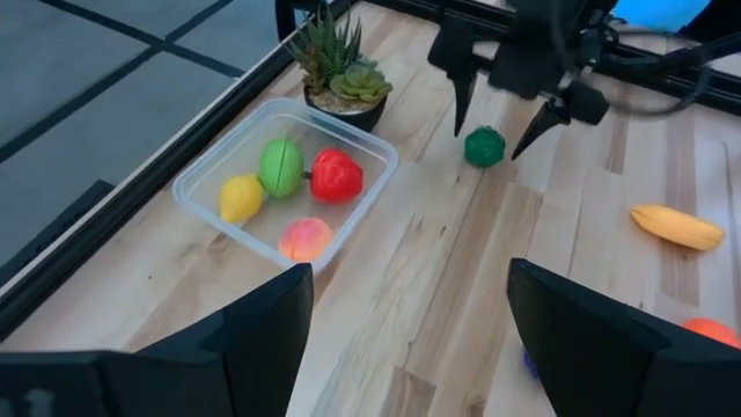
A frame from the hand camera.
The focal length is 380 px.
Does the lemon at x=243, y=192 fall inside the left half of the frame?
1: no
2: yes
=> 2
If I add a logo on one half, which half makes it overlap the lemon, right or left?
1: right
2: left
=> 2
